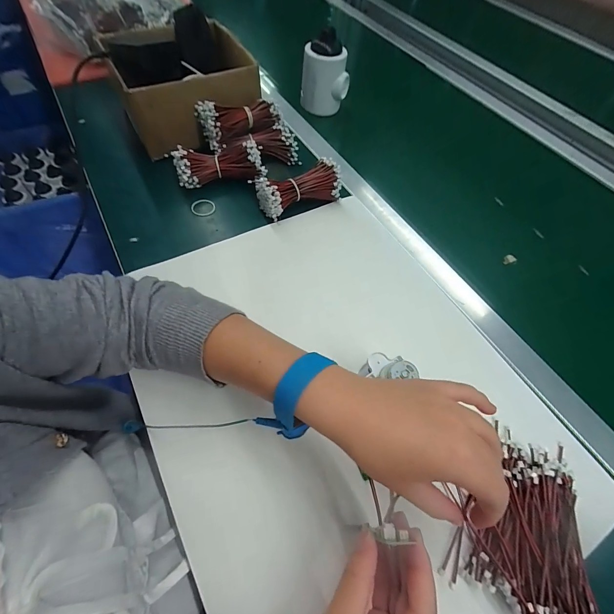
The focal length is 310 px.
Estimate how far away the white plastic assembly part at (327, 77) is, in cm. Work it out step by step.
Edge pixels: (329, 26), (323, 116)
Physical span ~ 17.9 cm
Span in pixels = sqrt((329 - 323)**2 + (116 - 26)**2) = 90 px
Depth = focal length * physical span / span in pixels = 310 * 17.9 / 90 = 61.7 cm
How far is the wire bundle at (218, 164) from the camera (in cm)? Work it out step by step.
Edge pixels: (175, 170), (261, 157)
Physical span ~ 13.3 cm
Span in pixels = sqrt((261 - 175)**2 + (170 - 157)**2) = 87 px
Depth = focal length * physical span / span in pixels = 310 * 13.3 / 87 = 47.4 cm
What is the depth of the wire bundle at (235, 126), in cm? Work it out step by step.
Edge pixels: (195, 116), (279, 116)
Physical span ~ 13.4 cm
Span in pixels = 279 - 195 = 84 px
Depth = focal length * physical span / span in pixels = 310 * 13.4 / 84 = 49.5 cm
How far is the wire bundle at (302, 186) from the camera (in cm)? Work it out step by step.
Edge pixels: (258, 202), (339, 178)
Physical span ~ 12.6 cm
Span in pixels = sqrt((339 - 258)**2 + (202 - 178)**2) = 84 px
Depth = focal length * physical span / span in pixels = 310 * 12.6 / 84 = 46.5 cm
